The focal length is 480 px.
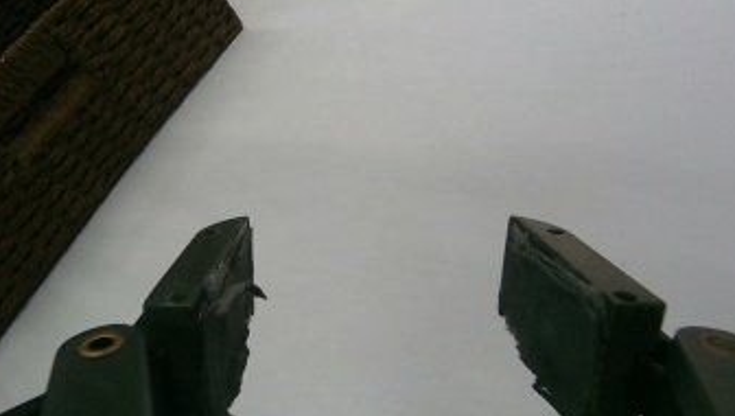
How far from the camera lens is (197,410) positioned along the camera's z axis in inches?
2.82

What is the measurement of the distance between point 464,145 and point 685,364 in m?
0.203

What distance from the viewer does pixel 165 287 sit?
74mm

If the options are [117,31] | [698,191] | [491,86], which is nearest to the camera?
[698,191]

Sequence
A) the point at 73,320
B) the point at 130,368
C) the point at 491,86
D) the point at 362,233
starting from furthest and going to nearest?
the point at 73,320 → the point at 491,86 → the point at 362,233 → the point at 130,368

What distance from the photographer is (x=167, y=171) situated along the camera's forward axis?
1.192 feet

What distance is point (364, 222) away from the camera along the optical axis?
25.8 centimetres

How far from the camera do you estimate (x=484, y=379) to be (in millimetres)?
189

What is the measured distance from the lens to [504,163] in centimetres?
24.4

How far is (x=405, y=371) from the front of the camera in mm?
203

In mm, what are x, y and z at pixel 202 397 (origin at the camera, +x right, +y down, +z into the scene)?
(-26, 30, 72)

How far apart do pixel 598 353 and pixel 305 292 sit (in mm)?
187

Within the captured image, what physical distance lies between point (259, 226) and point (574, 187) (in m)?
0.175

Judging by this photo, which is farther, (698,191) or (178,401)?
(698,191)

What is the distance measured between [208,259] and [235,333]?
0.59 inches

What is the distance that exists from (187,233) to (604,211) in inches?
9.72

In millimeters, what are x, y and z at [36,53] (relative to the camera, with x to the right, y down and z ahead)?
(-233, -109, 322)

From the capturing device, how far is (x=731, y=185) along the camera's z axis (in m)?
0.196

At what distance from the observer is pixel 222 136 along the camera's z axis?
0.360 meters

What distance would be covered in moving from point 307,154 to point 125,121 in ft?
0.578

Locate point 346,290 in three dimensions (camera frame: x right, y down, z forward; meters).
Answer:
(-0.011, 0.041, 0.237)

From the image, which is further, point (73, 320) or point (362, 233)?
point (73, 320)

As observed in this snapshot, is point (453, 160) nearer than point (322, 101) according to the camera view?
Yes
